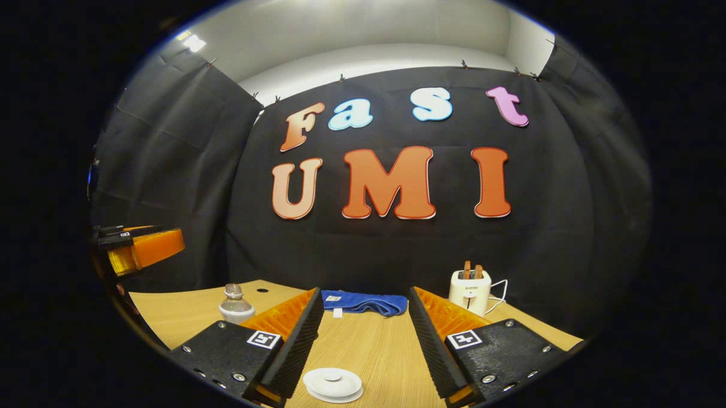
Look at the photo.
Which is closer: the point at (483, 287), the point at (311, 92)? The point at (483, 287).
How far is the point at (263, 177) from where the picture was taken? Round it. 38 inches.
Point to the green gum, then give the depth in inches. I can't spot any green gum.
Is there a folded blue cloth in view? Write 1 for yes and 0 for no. 1
